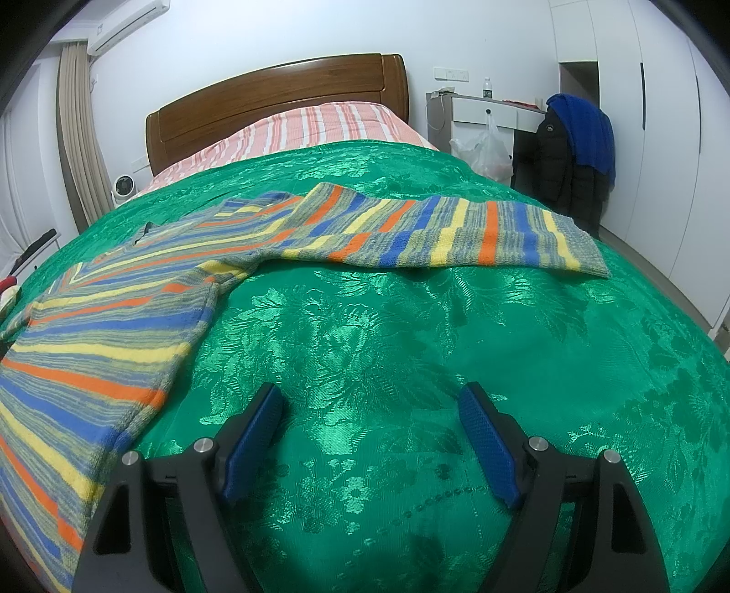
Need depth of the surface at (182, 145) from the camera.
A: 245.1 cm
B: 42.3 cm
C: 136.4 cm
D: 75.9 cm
C
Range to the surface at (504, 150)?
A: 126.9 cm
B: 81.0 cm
A
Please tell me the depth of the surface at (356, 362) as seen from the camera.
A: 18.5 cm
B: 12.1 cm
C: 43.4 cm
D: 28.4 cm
B
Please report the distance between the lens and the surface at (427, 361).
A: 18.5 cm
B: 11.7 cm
B
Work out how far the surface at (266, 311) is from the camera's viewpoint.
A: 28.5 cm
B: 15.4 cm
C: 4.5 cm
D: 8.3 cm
B
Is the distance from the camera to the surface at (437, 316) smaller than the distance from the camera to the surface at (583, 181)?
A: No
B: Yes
B
